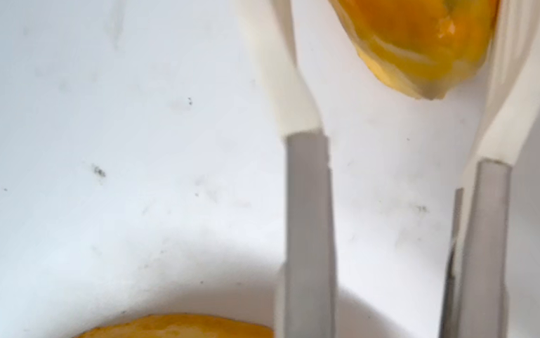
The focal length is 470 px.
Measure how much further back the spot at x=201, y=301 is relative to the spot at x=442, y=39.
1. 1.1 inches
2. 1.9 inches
2
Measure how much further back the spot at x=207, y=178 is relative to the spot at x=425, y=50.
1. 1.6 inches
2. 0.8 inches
1
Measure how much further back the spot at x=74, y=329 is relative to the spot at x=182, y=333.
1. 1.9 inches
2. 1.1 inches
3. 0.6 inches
2
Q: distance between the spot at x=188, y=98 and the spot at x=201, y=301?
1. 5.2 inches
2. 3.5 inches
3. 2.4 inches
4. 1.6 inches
3
